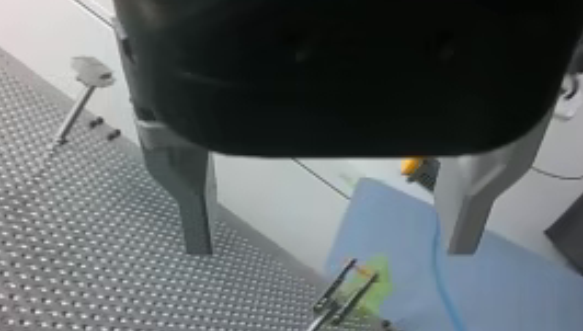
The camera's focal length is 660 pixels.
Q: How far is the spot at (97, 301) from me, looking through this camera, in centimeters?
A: around 59.1 cm
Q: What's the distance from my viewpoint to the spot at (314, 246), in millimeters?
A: around 1494 mm
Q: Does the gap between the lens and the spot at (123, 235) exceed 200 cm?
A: no
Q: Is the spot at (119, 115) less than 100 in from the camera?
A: yes
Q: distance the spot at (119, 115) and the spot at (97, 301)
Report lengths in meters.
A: around 0.907 m
